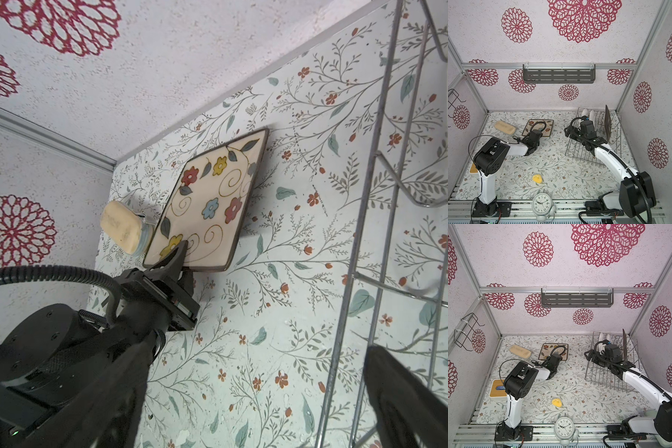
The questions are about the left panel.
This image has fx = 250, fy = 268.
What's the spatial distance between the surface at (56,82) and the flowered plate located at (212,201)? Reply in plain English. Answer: That's roughly 17.2 inches.
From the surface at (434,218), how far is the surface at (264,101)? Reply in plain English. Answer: Best guess: 11.8 inches.
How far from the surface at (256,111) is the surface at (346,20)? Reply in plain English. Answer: About 7.0 inches apart.
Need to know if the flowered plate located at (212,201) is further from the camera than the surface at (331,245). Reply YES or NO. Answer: YES
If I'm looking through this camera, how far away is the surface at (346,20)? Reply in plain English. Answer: The depth is 13.5 inches.
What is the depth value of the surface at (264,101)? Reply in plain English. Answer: Maybe 16.0 inches.
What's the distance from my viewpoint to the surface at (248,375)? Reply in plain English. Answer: About 12.3 inches from the camera.
